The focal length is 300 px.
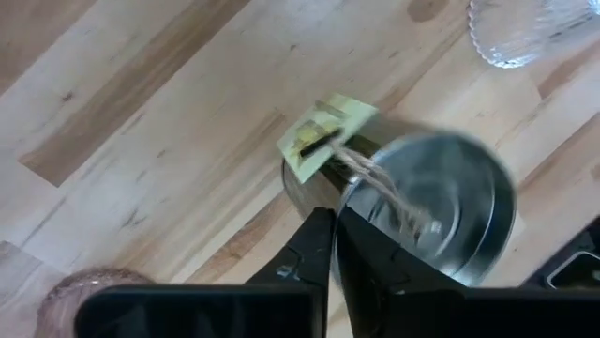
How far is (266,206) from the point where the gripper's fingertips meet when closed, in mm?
83

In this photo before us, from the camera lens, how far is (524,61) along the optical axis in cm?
19.3

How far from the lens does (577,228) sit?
257 mm

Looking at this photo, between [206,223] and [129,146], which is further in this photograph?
[206,223]

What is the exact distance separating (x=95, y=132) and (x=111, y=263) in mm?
78

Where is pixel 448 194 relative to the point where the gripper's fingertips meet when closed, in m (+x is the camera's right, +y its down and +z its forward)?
(0.045, -0.011, 0.004)

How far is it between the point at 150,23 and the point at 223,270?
145mm

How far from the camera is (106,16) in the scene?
138mm

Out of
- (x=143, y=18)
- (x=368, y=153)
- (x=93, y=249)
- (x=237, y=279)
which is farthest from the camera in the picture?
(x=237, y=279)

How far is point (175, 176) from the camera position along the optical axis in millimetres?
169

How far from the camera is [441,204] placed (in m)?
0.114

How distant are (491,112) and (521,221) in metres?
0.100

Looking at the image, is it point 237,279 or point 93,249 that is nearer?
point 93,249

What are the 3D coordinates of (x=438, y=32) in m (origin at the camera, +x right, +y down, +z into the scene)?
(0.078, -0.081, 0.174)

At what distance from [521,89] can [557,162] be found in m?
0.073

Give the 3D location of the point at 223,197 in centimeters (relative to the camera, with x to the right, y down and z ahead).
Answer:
(-4.6, 1.5, 17.9)

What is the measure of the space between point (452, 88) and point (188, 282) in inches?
8.09

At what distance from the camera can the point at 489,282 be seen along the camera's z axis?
0.253m

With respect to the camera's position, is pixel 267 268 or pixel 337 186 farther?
pixel 337 186

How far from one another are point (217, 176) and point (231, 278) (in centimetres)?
7.1

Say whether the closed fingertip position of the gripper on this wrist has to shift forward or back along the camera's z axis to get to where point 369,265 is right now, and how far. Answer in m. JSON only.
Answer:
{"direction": "back", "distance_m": 0.045}

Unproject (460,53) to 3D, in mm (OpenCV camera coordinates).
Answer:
(95, -71, 181)

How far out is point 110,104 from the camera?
0.150 m

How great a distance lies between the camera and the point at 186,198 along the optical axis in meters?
0.174

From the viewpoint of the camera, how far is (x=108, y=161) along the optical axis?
0.520 ft

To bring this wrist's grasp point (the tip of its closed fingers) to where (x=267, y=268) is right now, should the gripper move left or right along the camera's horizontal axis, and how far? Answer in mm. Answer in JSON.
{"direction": "left", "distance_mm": 17}

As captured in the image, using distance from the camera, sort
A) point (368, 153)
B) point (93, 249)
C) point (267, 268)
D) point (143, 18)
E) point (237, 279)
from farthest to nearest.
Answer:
1. point (237, 279)
2. point (93, 249)
3. point (143, 18)
4. point (368, 153)
5. point (267, 268)
